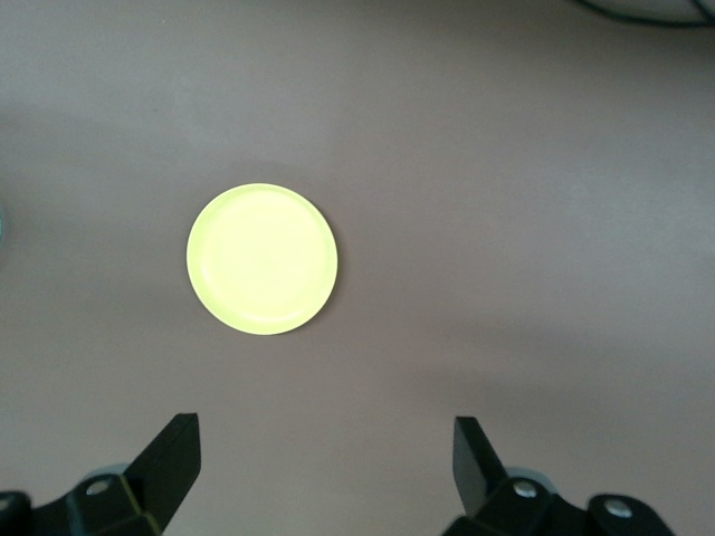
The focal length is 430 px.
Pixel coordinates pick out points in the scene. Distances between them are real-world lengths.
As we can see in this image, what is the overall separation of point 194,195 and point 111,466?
38.6cm

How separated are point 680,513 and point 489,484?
2.021 feet

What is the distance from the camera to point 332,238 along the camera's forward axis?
0.517 m

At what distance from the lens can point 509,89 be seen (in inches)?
19.42

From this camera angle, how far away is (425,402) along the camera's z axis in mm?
544

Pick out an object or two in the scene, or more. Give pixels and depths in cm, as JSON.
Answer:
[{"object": "table", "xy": [325, 462], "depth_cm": 56.2}]

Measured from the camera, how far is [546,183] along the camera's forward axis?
19.83 inches

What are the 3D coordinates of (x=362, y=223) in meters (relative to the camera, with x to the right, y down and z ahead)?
(0.003, -0.055, 0.522)

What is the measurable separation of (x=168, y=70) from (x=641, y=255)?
60.4 centimetres

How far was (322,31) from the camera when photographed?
496mm

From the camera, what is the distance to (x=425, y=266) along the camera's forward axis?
1.718ft

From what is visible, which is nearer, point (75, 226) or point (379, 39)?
point (379, 39)

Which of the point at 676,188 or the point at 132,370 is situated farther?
the point at 132,370

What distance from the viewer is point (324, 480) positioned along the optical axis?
1.855ft

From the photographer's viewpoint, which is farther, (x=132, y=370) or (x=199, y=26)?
(x=132, y=370)

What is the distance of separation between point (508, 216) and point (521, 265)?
0.061 meters

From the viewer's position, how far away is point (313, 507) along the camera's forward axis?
0.571m

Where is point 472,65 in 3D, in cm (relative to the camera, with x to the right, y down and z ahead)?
(12.8, -23.4, 49.2)
